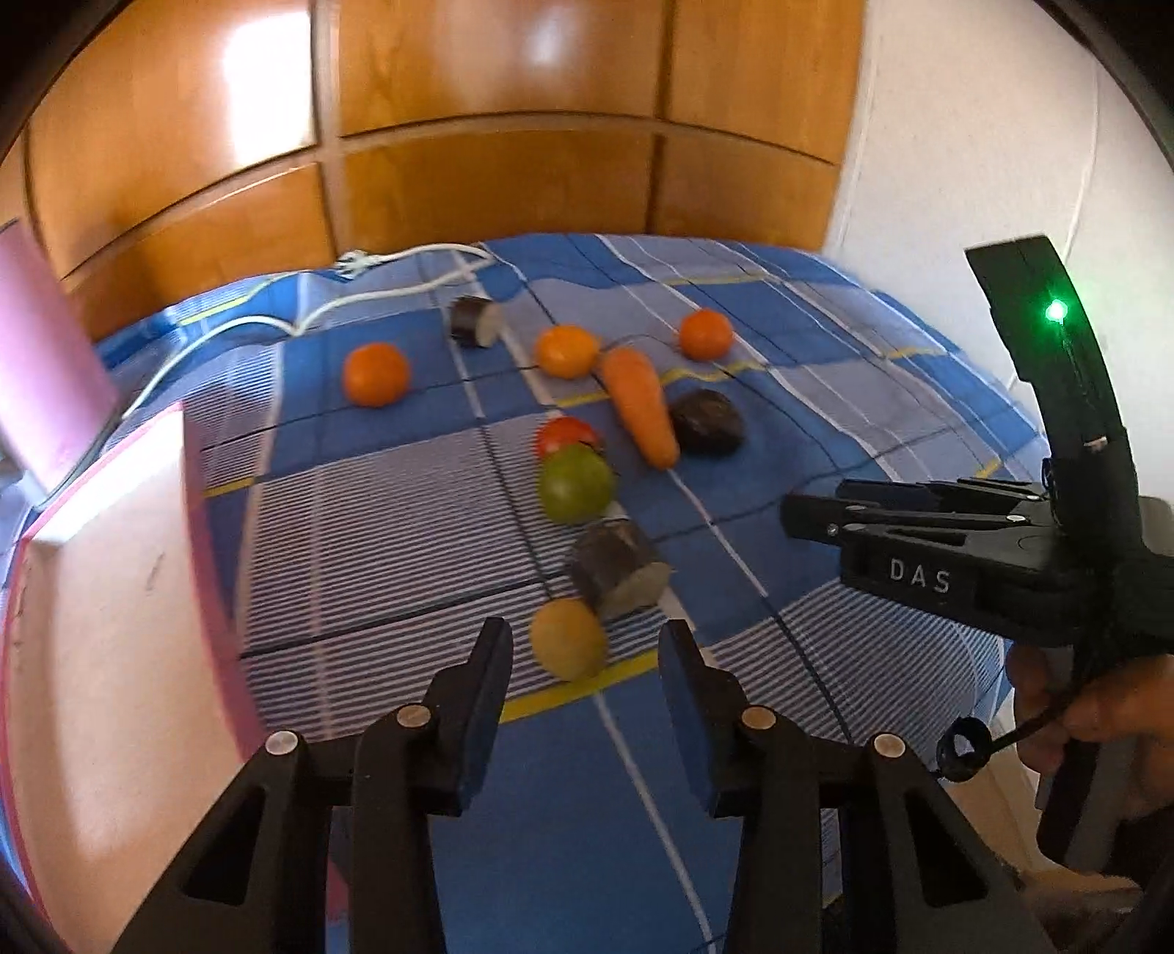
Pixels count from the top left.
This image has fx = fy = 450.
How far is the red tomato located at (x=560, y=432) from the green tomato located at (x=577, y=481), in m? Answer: Around 0.04 m
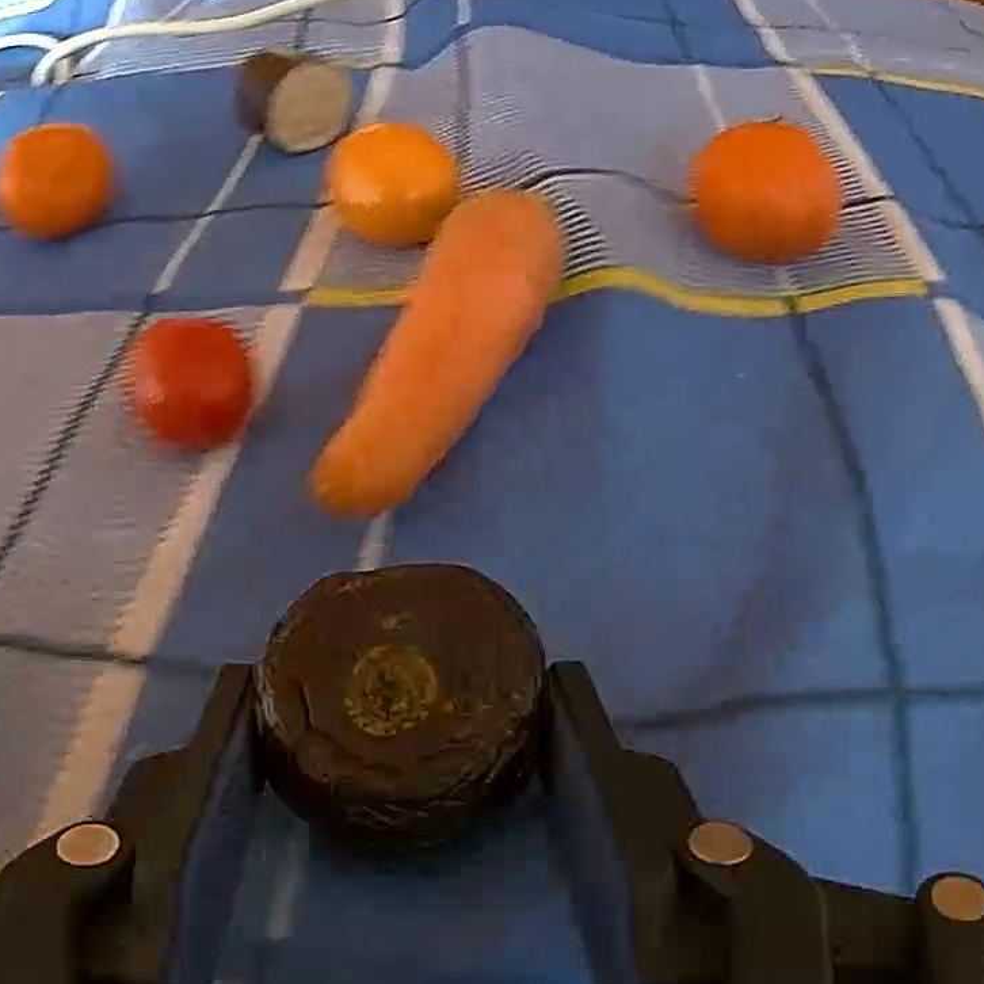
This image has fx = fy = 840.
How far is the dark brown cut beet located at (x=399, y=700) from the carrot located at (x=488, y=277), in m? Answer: Around 0.10 m
